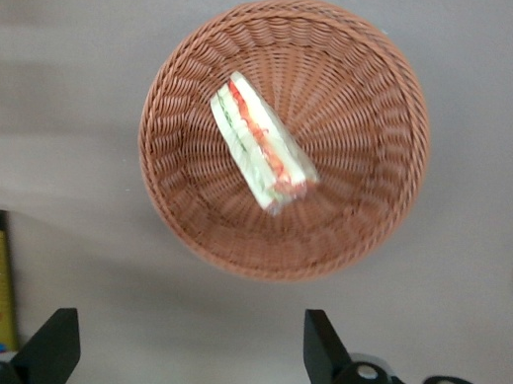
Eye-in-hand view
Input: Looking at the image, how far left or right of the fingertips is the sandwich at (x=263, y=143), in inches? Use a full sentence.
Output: I need to move sideways to line up with the sandwich at (x=263, y=143), and the move is 2.0 inches to the right.
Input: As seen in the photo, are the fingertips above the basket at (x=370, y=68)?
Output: Nope.
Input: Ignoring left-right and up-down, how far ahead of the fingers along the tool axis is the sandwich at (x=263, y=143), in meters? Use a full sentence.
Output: The forward offset of the sandwich at (x=263, y=143) from the gripper's fingertips along the approach axis is 0.202 meters.
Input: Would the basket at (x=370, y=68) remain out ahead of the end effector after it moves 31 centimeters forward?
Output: nope
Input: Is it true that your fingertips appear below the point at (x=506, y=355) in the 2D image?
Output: Nope.
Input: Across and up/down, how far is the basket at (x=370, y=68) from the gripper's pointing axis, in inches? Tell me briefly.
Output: Go 6.2 inches to the right and 5.4 inches up.
